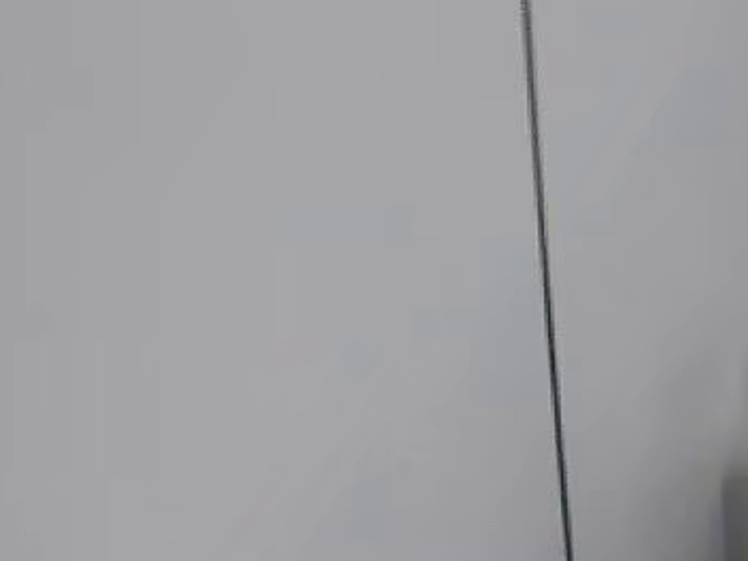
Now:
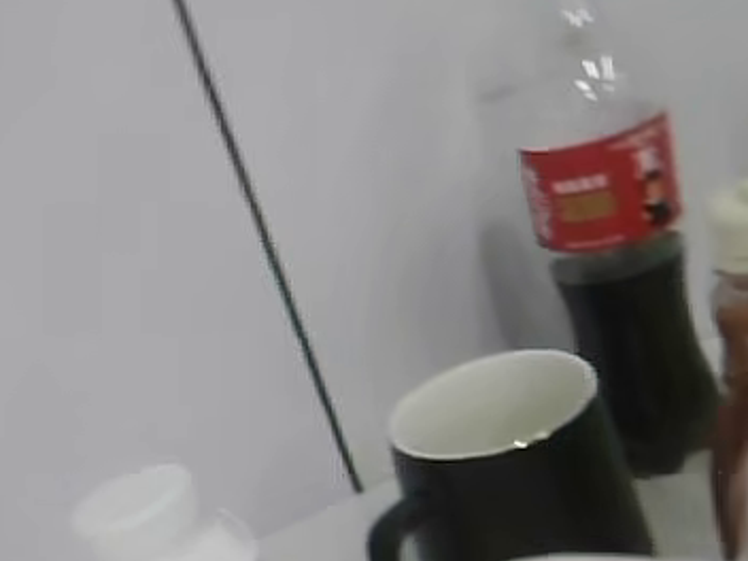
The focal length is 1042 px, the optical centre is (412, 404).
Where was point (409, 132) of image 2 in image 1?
[688, 393]
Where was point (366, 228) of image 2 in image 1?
[637, 455]
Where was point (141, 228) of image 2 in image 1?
[474, 418]
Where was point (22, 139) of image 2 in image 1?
[413, 342]
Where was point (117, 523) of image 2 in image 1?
out of view
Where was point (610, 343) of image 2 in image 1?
out of view
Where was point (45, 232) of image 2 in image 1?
[409, 407]
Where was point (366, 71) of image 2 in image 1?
[668, 343]
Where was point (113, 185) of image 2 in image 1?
[464, 385]
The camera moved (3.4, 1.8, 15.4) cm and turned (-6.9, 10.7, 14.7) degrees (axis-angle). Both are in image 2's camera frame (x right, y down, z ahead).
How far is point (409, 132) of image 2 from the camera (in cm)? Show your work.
In image 1: (688, 393)
Lens distortion: small
With the camera's turn undone = (688, 393) rotated by (6.9, -10.7, -14.7) degrees = (464, 226)
Disparity in y = 226 - 132 = 94 px
Pixels from centre = 226 - 404 = -178 px
Depth = (focal length * move down - pixels from centre * move ahead) / disparity = (1042 * 1.8 - (-178) * 15.4) / 94 = (1875.6 - (-2741.2)) / 94 = 4616.8 / 94 = 49.1 cm
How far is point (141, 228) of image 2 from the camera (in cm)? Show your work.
In image 1: (474, 418)
Lens distortion: small
With the camera's turn undone = (474, 418) rotated by (6.9, -10.7, -14.7) degrees = (266, 301)
Disparity in x = 266 - 141 = 125 px
Pixels from centre = 266 - 412 = -146 px
Depth = (focal length * move right - pixels from centre * move ahead) / disparity = (1042 * 3.4 - (-146) * 15.4) / 125 = (3542.8 - (-2248.4)) / 125 = 5791.2 / 125 = 46.3 cm
